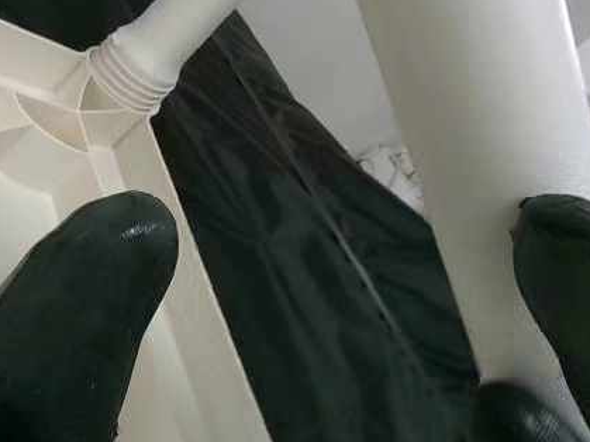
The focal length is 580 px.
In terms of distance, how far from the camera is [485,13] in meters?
0.092

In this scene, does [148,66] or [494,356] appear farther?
[148,66]

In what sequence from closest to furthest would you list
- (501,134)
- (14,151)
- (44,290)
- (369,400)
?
(44,290), (501,134), (14,151), (369,400)

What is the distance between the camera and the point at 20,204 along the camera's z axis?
0.280 m

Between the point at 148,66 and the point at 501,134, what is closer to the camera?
the point at 501,134

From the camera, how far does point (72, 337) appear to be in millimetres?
66

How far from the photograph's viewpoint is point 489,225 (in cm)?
10.4

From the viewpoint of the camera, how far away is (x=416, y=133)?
105 mm

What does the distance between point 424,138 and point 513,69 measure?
1.9cm

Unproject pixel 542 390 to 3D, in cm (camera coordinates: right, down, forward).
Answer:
(4.4, 3.0, 10.5)

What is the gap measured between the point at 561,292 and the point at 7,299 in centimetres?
7.3

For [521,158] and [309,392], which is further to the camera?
[309,392]

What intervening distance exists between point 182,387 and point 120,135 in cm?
15.4

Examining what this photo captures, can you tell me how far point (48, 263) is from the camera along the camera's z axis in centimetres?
7.1

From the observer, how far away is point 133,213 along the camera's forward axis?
8.9cm

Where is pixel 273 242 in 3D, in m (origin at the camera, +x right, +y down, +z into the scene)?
(-0.017, 0.017, 0.476)

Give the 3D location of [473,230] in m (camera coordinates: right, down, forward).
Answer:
(0.033, 0.002, 0.106)

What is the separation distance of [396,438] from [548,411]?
0.356 metres

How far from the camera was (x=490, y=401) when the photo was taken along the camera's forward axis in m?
0.108

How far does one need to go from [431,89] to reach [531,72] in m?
0.017

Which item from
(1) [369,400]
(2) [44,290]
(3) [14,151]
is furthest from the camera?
(1) [369,400]

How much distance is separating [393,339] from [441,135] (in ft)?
1.469

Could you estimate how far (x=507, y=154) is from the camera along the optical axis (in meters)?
0.099
